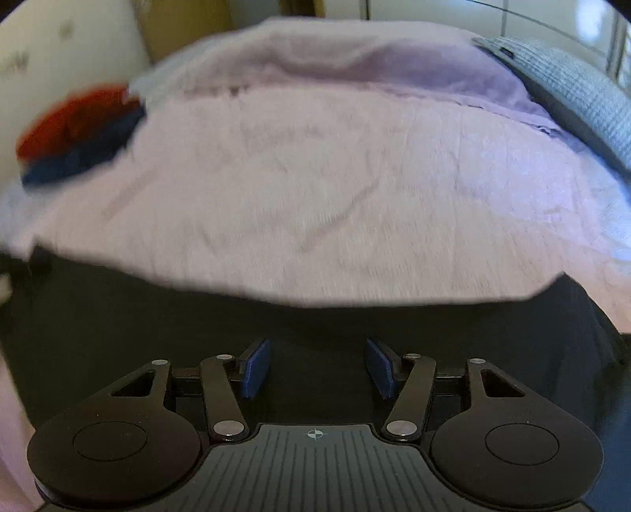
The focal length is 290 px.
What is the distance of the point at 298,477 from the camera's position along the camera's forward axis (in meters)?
0.045

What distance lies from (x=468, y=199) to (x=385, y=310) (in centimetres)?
16.7

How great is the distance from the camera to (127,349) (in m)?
0.160

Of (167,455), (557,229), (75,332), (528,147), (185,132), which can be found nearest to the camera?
(167,455)

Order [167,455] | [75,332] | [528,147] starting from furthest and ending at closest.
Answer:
[528,147]
[75,332]
[167,455]

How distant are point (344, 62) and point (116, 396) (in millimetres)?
532

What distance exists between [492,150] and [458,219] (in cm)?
15.3

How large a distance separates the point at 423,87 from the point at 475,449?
51.1 centimetres

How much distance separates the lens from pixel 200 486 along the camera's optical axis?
0.132ft

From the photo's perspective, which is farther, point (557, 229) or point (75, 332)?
point (557, 229)

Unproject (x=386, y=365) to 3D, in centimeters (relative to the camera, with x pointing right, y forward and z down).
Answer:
(2.8, 10.2, 3.4)

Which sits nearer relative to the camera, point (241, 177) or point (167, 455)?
point (167, 455)

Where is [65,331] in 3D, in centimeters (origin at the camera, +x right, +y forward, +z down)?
(-19.7, 17.0, 4.8)

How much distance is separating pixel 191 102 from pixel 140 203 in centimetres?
27.0

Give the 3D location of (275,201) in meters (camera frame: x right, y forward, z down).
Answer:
(-0.032, 0.256, -0.063)

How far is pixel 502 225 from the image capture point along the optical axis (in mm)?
225

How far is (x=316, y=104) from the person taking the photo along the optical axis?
36.5cm

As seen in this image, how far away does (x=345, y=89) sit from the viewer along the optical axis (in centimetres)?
39.0

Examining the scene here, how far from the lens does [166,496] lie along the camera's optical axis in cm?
3.6

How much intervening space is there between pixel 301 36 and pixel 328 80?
0.116m

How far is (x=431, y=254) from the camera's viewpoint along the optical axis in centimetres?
20.9

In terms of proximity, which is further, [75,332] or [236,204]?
[236,204]

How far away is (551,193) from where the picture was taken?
24.7 cm
